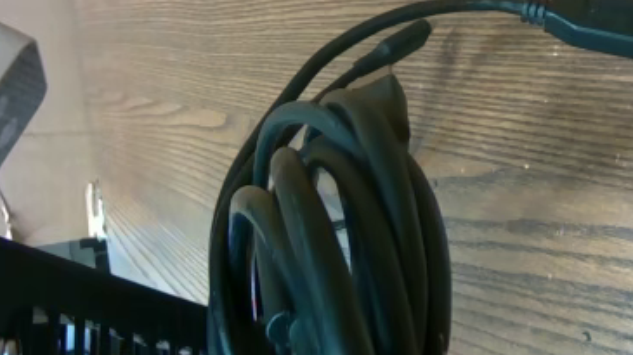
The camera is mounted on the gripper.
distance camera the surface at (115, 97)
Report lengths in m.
0.683m or so.
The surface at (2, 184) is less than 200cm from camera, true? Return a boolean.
true
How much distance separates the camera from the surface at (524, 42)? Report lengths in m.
Depth: 0.193m.
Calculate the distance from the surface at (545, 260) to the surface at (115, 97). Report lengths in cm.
Roughly 58.8cm.
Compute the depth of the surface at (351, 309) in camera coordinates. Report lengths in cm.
Around 7.2cm.
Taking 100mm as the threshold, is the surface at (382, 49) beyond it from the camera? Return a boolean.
true
